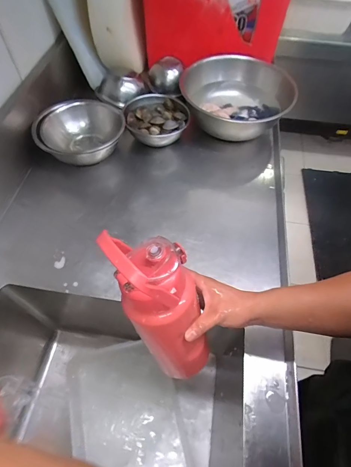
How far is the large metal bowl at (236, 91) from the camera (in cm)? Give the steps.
Opposite edges: (180, 90), (298, 90)
Actual span ≈ 35.9 cm
Apparent span = 298 − 180 = 118 px
Focal length ≈ 280 px
Depth = focal length × actual span / apparent span = 280 × 35.9 / 118 = 85.2 cm
